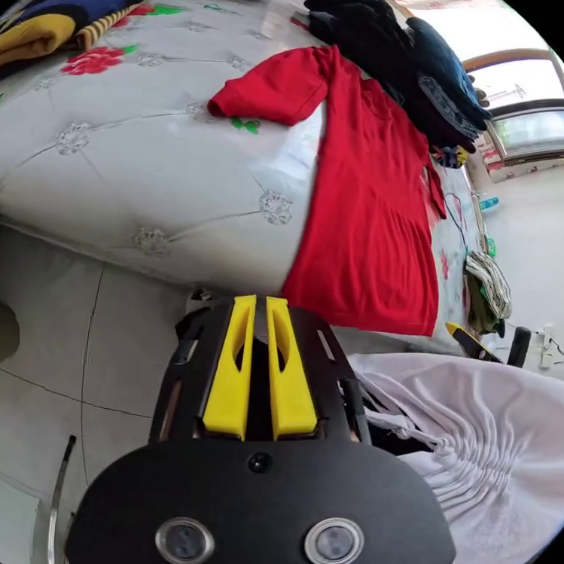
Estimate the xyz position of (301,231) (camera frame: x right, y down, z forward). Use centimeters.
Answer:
(2.1, -5.3, 21.8)

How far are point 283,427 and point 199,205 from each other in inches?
6.58

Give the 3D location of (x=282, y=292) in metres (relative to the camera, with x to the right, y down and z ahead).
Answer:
(0.000, 0.011, 0.225)

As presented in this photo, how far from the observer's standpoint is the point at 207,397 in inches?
2.49

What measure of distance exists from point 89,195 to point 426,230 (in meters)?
0.570

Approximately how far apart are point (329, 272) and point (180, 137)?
206 mm

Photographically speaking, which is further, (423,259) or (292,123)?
(423,259)

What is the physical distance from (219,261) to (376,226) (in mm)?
241

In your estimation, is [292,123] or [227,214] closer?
[227,214]

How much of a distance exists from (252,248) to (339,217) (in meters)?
0.127

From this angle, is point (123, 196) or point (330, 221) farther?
point (330, 221)

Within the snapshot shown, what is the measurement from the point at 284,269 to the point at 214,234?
0.251 ft

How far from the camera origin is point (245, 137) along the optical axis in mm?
192

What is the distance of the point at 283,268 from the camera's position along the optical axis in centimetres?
21.1

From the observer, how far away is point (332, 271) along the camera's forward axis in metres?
0.241

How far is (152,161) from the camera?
0.457 feet

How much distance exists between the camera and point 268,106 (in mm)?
183

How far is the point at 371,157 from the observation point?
33.0cm

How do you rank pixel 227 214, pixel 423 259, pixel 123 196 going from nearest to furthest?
pixel 123 196, pixel 227 214, pixel 423 259

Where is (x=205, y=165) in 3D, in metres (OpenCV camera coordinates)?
(-0.065, -0.105, 0.165)

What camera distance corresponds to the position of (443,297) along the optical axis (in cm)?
49.5

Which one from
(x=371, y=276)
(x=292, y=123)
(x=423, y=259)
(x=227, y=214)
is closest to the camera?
(x=227, y=214)

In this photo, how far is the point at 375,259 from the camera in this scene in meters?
0.285
